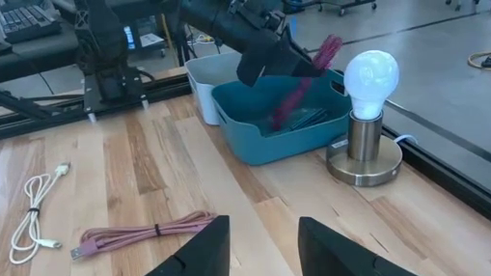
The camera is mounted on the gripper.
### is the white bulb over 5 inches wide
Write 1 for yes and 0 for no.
0

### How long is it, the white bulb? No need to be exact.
~3 inches

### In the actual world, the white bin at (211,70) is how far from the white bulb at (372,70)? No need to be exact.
~14 inches

